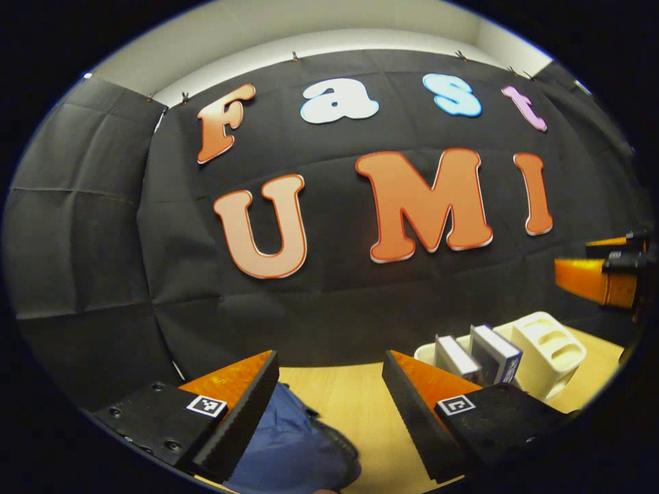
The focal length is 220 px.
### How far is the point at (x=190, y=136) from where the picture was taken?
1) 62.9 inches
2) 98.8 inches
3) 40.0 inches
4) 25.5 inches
4

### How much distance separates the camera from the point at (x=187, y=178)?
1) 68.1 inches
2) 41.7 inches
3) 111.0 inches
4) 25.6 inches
4

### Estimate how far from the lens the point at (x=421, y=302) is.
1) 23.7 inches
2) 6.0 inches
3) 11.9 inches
1

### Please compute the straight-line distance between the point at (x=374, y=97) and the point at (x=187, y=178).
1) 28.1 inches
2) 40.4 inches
1

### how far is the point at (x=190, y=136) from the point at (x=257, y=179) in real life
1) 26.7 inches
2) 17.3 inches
2

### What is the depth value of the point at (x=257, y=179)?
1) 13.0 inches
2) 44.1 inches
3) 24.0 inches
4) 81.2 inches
3

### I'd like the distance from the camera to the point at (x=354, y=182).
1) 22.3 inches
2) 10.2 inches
1

